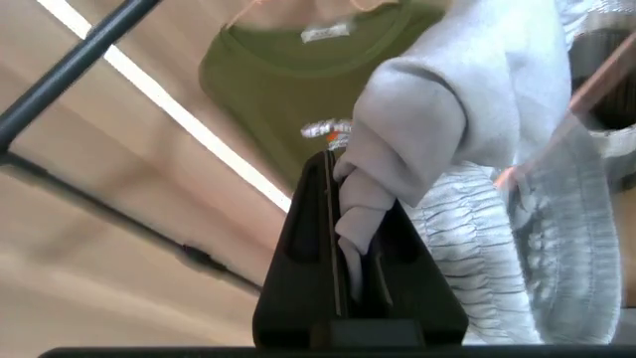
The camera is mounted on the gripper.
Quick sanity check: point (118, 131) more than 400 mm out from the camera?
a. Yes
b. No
a.

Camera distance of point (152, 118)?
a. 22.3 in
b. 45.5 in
a.

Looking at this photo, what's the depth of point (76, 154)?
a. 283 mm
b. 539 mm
b.

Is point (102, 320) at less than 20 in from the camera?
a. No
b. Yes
a.

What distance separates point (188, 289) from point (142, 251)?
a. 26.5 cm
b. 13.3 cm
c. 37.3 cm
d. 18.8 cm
d.

